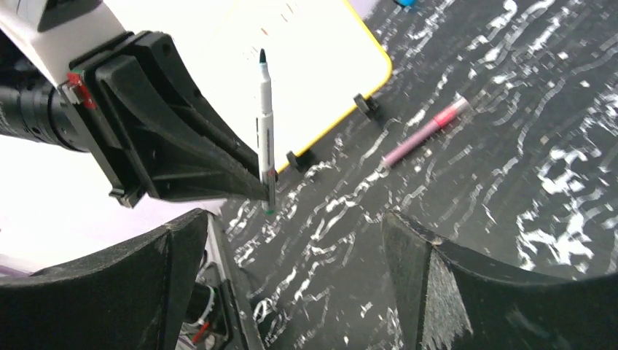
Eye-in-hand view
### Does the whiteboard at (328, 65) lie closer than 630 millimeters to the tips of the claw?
Yes.

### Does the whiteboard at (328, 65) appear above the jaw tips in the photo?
Yes.

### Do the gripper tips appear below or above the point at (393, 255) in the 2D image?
Above.

